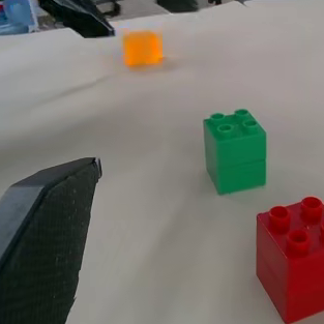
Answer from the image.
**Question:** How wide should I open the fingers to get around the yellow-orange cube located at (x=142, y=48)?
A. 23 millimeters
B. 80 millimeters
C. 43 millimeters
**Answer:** C. 43 millimeters

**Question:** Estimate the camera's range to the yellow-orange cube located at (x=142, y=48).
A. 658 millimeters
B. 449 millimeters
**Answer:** B. 449 millimeters

